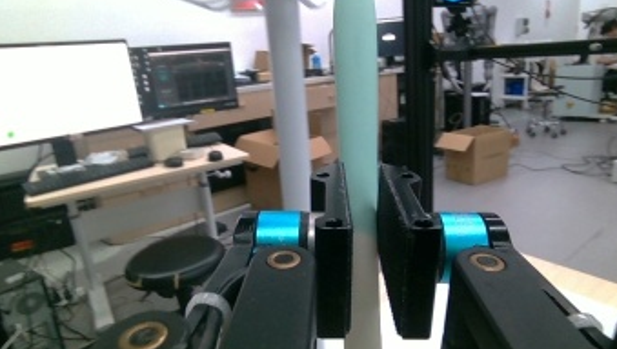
Please report the distance between the lens and point (319,157). Measured from the camera, point (319,157) is 2.41 meters away.
Is point (142,251) farther from the camera than point (614,97), or is it the other way around? Comparing how far point (142,251) and point (614,97) are from the camera, the farther is point (614,97).
Relative to the camera, is point (42,0) farther off than point (479,93)? No.
Give me the range from the camera to point (515,340). The distance from the camera to point (515,340) is 0.05 meters.
Could you estimate how far point (173,69) is from the camera? The distance between the lens and point (173,69) is 1.88 meters.
